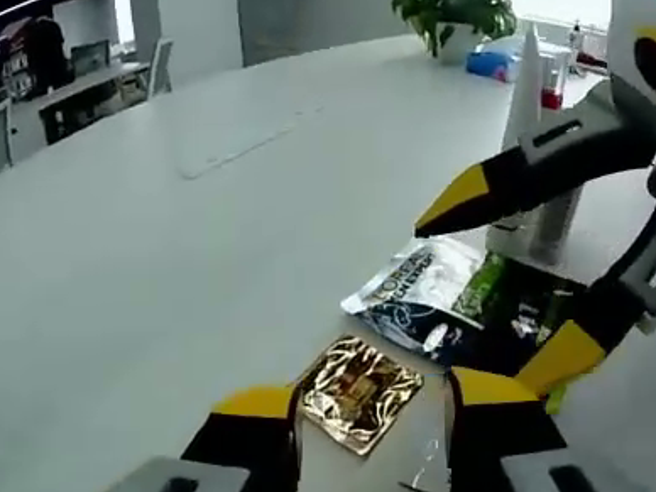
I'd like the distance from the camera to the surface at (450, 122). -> About 51.9 cm
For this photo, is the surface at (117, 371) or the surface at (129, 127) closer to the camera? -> The surface at (117, 371)
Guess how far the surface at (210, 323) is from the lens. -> About 25.2 cm
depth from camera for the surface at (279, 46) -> About 309.7 cm
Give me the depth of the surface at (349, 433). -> About 18.0 cm
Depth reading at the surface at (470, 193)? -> About 16.4 cm
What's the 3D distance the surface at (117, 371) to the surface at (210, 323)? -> About 8.4 cm
